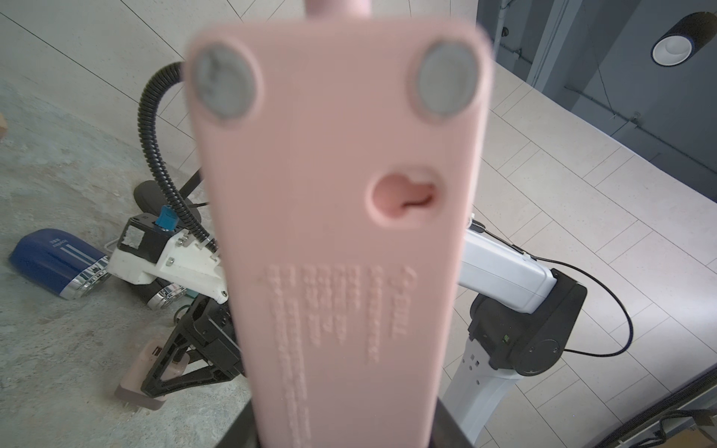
1. How far back from the lens is pixel [66, 432]? No need to be exact. Tell me briefly.
19 cm.
2. Please tell me the depth of pixel [561, 292] as seen from the camera. No need to be exact. Answer in a sentence.
The camera is 28 cm from pixel [561, 292].
3. Judging from the image, how far is pixel [98, 400] from pixel [561, 292]? No need to be exact. Tell me briefly.
Best guess: 47 cm.
4. What's the distance to pixel [181, 366] from the camera position? No need to be exact. Tell me briefly.
Roughly 25 cm from the viewpoint.
